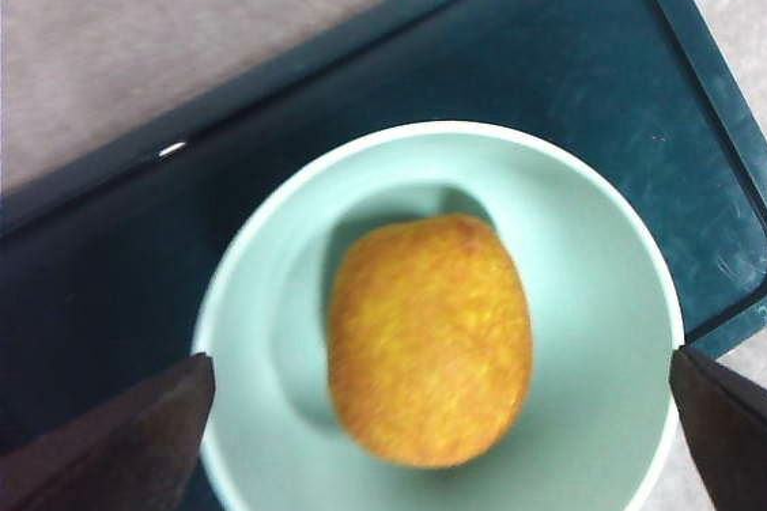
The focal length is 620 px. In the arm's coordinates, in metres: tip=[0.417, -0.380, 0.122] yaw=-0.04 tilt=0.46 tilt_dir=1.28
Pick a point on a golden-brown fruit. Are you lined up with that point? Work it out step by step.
Golden-brown fruit: at (429, 340)
Spot straight below the gripper: (432, 345)
Gap right in the picture ≈ -0.001 m
Gap up in the picture ≈ 0.001 m
Picture right, in the arm's axes = (cos(yaw), sin(yaw)) = (cos(-0.04), sin(-0.04)) = (0.999, -0.040)
Picture up, in the arm's axes = (-sin(yaw), cos(yaw)) = (0.040, 0.999)
Move = gap right × picture right + gap up × picture up = -0.001 × (0.999, -0.040) + 0.001 × (0.040, 0.999) = (-0.001, 0.001) m
Goal = tip + move = (0.417, -0.380) + (-0.001, 0.001) = (0.416, -0.379) m
Distance to move = √((-0.001)² + 0.001²) = 0.001 m
Lined up (within 0.02 m)? 0.001 < 0.02, so yes
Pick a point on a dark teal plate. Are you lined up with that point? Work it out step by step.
Dark teal plate: at (546, 69)
Spot straight below the gripper: (432, 345)
Gap right in the picture ≈ 0.044 m
Gap up in the picture ≈ 0.089 m
Picture right, in the arm's axes = (cos(yaw), sin(yaw)) = (cos(-0.04), sin(-0.04)) = (0.999, -0.040)
Picture up, in the arm's axes = (-sin(yaw), cos(yaw)) = (0.040, 0.999)
Move = gap right × picture right + gap up × picture up = 0.044 × (0.999, -0.040) + 0.089 × (0.040, 0.999) = (0.048, 0.087) m
Goal = tip + move = (0.417, -0.380) + (0.048, 0.087) = (0.465, -0.293) m
Distance to move = √(0.048² + 0.087²) = 0.099 m
Lined up (within 0.02 m)? 0.099 ≥ 0.02, so no
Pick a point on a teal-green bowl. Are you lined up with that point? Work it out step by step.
Teal-green bowl: at (584, 284)
Spot straight below the gripper: (432, 345)
Gap right in the picture ≈ 0.048 m
Gap up in the picture ≈ 0.014 m
Picture right, in the arm's axes = (cos(yaw), sin(yaw)) = (cos(-0.04), sin(-0.04)) = (0.999, -0.040)
Picture up, in the arm's axes = (-sin(yaw), cos(yaw)) = (0.040, 0.999)
Move = gap right × picture right + gap up × picture up = 0.048 × (0.999, -0.040) + 0.014 × (0.040, 0.999) = (0.049, 0.012) m
Goal = tip + move = (0.417, -0.380) + (0.049, 0.012) = (0.466, -0.368) m
Distance to move = √(0.049² + 0.012²) = 0.050 m
Lined up (within 0.02 m)? 0.050 ≥ 0.02, so no
